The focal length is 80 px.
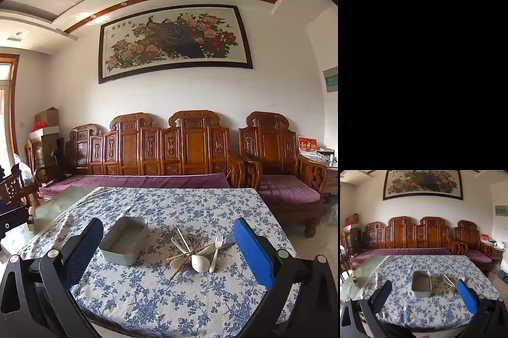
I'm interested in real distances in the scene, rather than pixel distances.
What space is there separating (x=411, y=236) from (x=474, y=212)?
1597 millimetres

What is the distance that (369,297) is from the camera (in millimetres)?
61

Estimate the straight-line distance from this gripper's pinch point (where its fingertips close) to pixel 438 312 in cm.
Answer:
33.4

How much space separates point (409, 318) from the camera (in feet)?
0.95

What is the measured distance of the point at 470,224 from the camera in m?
1.51

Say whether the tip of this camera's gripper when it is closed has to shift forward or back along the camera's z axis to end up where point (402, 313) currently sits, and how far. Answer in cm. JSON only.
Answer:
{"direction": "forward", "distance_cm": 18.1}

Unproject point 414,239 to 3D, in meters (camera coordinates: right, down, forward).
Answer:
(-0.195, -0.303, 1.587)

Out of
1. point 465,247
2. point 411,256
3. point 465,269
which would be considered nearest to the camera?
point 465,269

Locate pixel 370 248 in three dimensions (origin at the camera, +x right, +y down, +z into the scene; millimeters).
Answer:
(-1287, -155, 1609)

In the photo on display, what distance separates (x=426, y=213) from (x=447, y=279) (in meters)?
1.41

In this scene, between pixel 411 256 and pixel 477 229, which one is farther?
pixel 477 229

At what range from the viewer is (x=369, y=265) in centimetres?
73.6

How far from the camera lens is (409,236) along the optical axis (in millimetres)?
1580

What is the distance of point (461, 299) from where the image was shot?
0.39 metres

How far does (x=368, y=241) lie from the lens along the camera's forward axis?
1596 millimetres

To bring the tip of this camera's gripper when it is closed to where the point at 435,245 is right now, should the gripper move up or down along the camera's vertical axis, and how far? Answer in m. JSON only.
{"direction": "up", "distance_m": 0.215}

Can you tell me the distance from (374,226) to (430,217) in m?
1.30

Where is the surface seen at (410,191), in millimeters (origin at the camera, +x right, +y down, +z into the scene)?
(-293, -1336, 1302)

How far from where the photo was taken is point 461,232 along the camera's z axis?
1.56 meters

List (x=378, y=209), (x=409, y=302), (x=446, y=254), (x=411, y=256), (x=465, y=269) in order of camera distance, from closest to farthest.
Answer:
(x=409, y=302)
(x=465, y=269)
(x=411, y=256)
(x=446, y=254)
(x=378, y=209)

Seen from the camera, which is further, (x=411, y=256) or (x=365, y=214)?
(x=365, y=214)

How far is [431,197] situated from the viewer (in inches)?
53.98

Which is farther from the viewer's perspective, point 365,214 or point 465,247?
point 365,214

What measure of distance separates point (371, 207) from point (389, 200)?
1.745 ft

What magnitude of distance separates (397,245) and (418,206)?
0.94 meters

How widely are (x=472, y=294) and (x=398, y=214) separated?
5.886ft

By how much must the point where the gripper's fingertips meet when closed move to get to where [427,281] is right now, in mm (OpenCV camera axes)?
(26, 161, 430)
